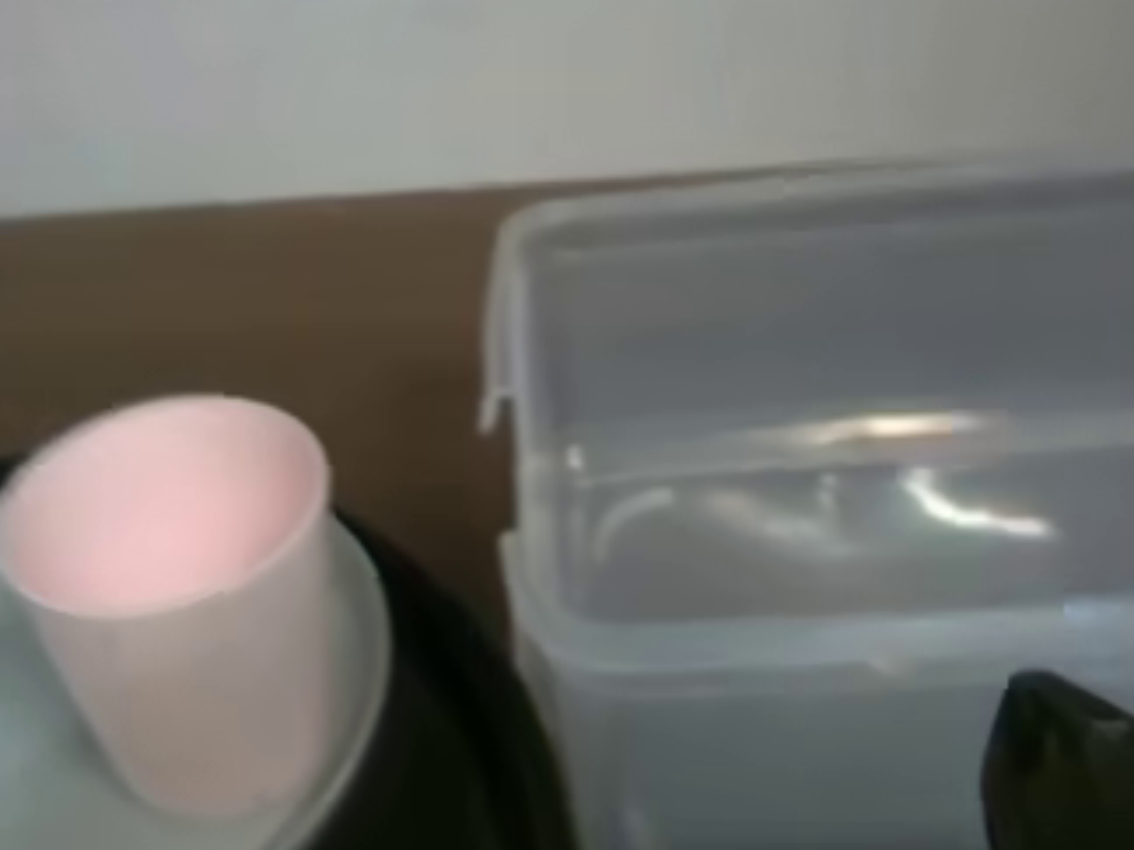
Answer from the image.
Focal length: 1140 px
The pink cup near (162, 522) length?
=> It comes to about 0.105m.
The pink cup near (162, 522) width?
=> 0.068m wide.
